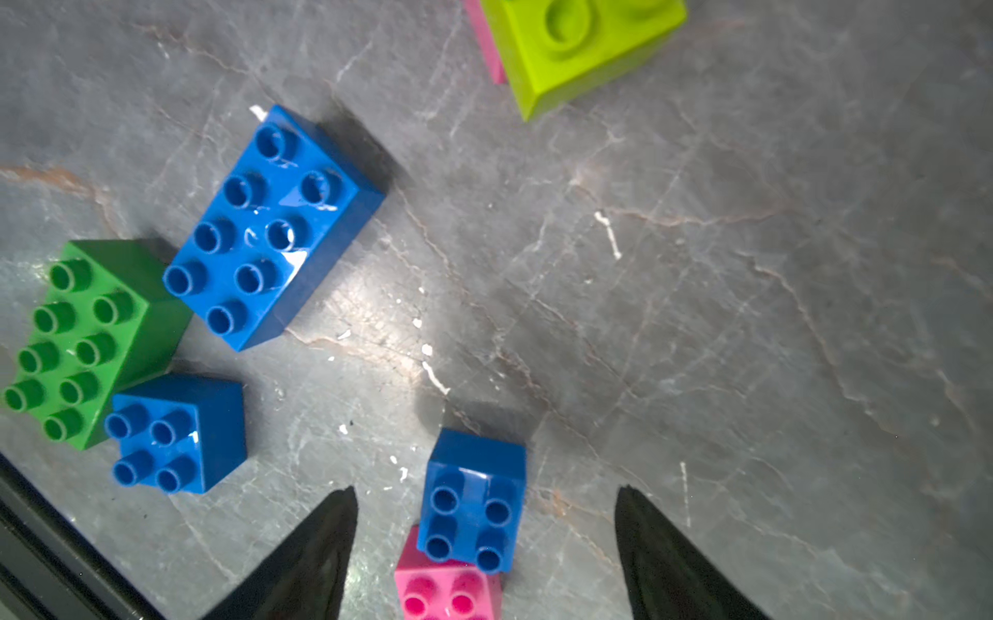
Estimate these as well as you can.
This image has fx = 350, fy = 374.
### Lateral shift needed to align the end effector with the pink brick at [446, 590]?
Approximately 14 millimetres to the left.

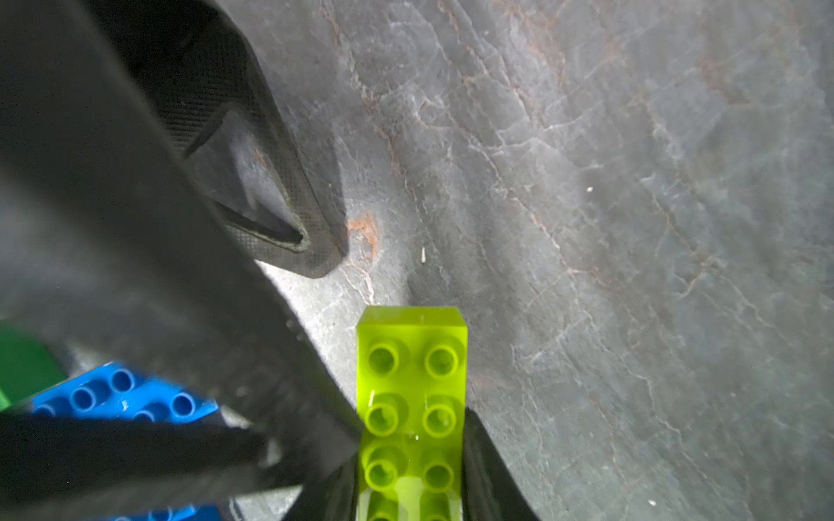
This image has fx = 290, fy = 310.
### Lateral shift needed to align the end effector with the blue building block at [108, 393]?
Approximately 113 millimetres to the left.

